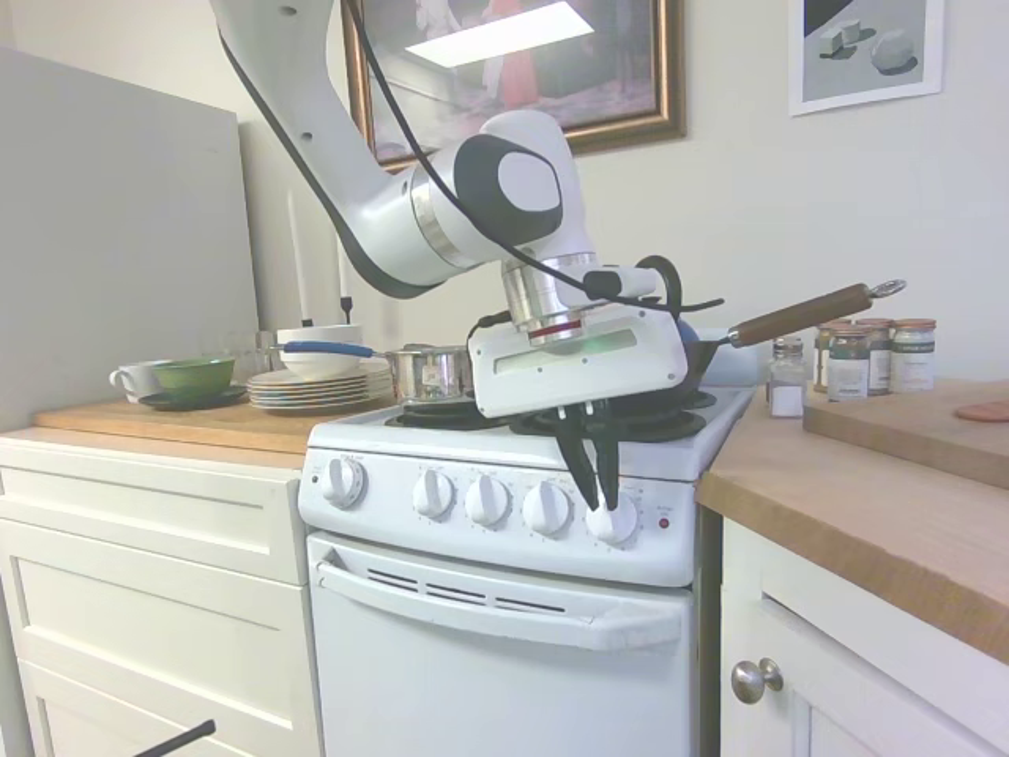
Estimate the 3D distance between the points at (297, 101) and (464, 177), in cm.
14.1
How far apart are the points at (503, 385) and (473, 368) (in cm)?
3.6
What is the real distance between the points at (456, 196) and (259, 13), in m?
0.164
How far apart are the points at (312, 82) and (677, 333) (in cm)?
34.4
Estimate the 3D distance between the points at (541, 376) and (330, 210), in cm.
22.7
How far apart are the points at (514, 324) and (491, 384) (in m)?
0.069
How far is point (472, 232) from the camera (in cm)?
44.9
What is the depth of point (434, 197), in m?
0.451
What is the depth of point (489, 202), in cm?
44.0
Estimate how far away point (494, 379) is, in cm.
58.7
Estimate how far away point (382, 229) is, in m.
0.491
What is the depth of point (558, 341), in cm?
55.0
